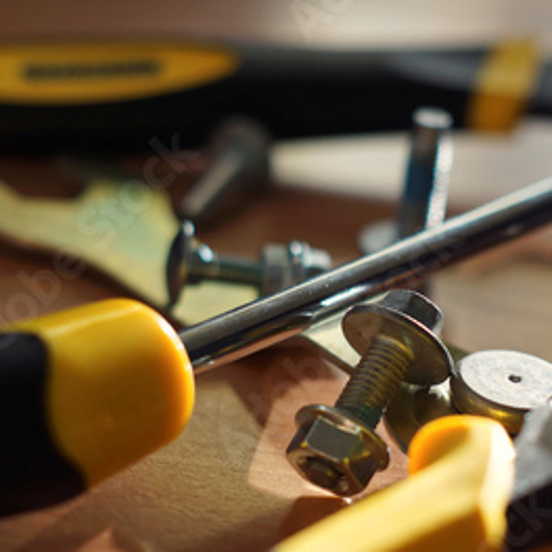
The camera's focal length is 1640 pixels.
(1) What's the yellow handle grip located at <113, 383>'s width in cm? Roughly is fine. Write numbers in words.
Solution: Two centimetres
